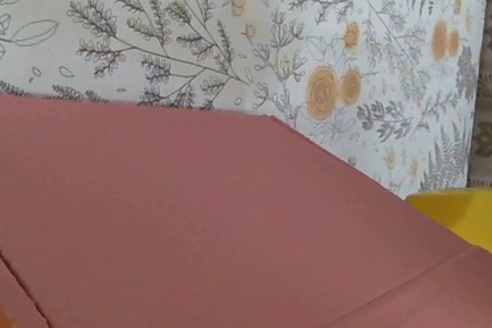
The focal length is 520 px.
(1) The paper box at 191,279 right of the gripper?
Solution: no
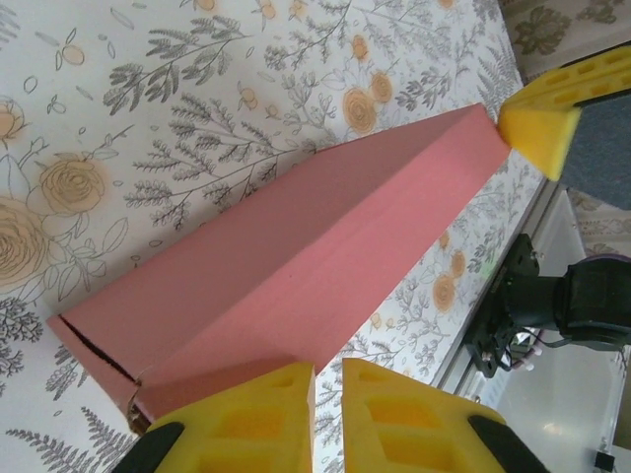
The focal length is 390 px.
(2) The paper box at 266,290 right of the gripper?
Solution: no
